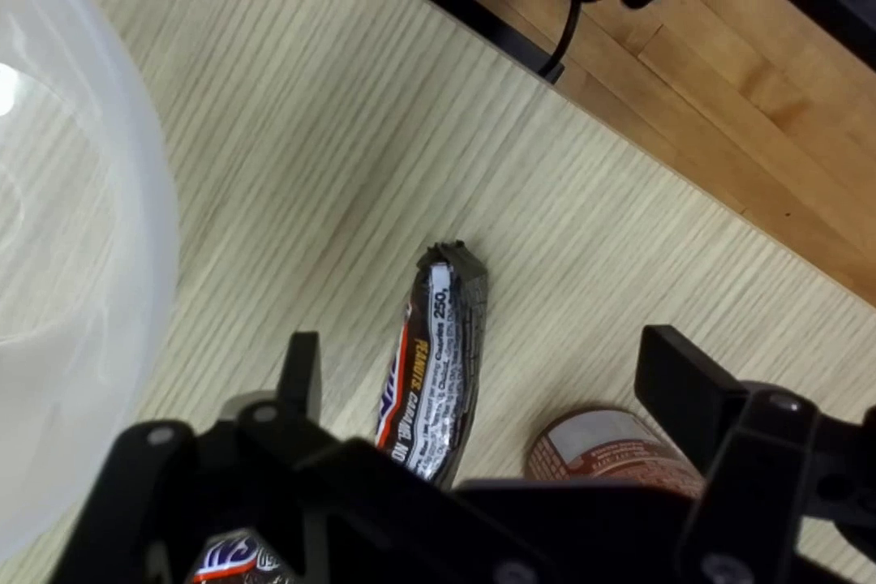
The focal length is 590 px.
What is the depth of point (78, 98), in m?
0.211
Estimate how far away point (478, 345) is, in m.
0.204
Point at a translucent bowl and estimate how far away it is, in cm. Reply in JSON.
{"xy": [148, 242], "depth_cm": 15.0}
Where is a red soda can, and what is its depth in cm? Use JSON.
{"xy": [607, 450], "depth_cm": 20.2}
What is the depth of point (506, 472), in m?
0.243
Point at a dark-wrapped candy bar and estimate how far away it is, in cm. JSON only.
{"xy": [428, 366], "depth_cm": 20.5}
